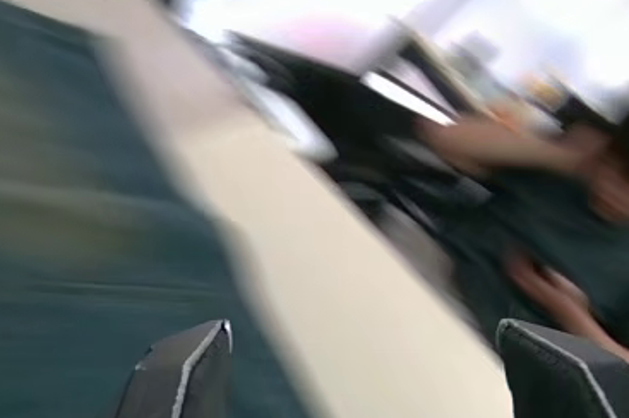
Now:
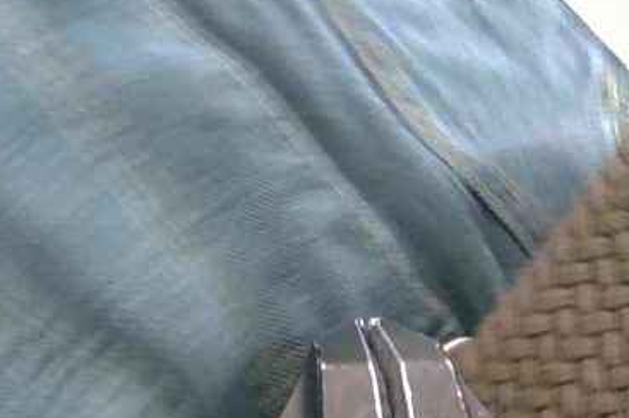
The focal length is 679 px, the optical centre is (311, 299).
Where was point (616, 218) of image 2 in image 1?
out of view
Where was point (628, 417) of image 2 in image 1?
out of view
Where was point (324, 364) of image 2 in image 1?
on the gripper
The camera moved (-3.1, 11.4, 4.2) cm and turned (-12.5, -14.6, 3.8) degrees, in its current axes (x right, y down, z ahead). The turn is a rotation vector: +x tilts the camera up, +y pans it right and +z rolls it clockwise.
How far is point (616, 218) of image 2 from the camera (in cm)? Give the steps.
Match in image 1: out of view, so can't triangulate
Estimated depth ≈ 10.1 cm
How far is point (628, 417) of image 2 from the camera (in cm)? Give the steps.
Match in image 1: out of view, so can't triangulate
Estimated depth ≈ 8.5 cm
